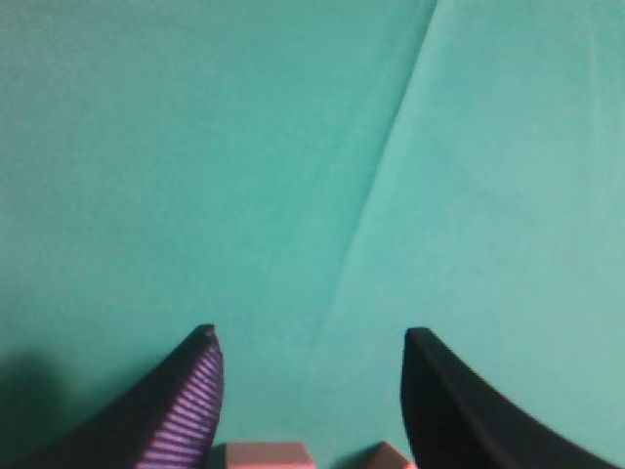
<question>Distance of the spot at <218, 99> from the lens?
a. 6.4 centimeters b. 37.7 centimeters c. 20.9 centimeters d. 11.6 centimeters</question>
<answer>c.</answer>
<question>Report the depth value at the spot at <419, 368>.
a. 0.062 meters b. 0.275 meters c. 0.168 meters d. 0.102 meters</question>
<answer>d.</answer>
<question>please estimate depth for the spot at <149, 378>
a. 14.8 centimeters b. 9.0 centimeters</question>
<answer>b.</answer>
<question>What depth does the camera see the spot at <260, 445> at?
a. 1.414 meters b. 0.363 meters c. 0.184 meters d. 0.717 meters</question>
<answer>c.</answer>
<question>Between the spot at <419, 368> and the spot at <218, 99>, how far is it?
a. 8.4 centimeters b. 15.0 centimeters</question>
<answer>b.</answer>
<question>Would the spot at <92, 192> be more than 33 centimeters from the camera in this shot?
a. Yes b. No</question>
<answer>b.</answer>
